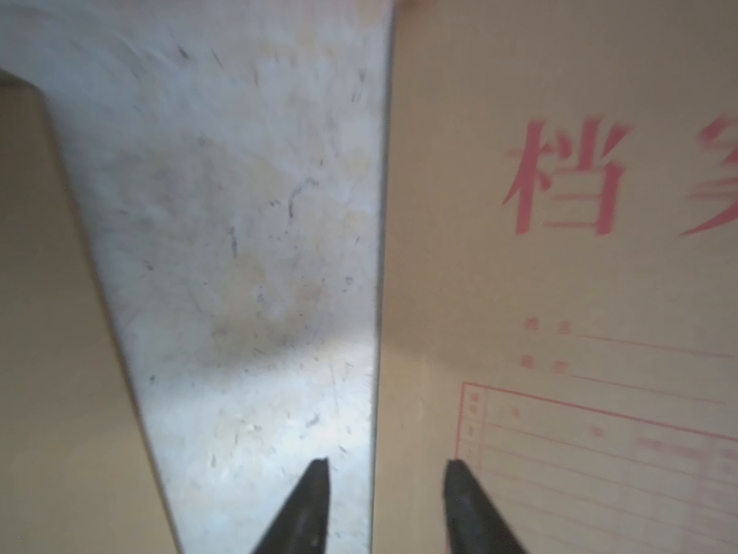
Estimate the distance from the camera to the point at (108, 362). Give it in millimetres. About 109 millimetres.
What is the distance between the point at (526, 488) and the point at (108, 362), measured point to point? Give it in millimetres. About 174 millimetres.
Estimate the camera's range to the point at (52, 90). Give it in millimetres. About 99 millimetres.
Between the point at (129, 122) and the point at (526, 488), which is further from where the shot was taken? The point at (526, 488).
